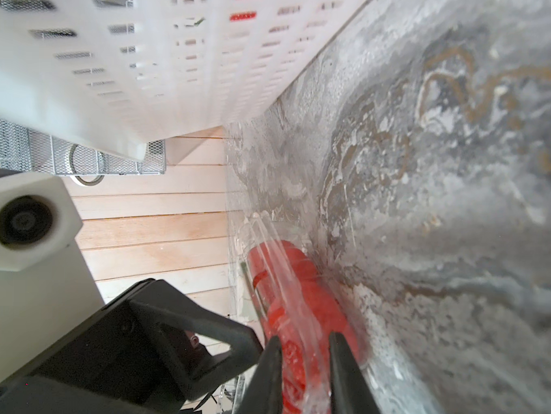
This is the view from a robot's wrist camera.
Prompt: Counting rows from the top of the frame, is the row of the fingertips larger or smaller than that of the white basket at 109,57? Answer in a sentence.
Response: The row number is larger for the fingertips.

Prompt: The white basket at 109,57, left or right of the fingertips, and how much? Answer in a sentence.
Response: It's 62 mm to the left.

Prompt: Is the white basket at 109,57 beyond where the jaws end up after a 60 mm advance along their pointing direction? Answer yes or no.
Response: No

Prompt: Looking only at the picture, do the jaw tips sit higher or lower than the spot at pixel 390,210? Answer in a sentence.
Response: The jaw tips are lower in the picture.

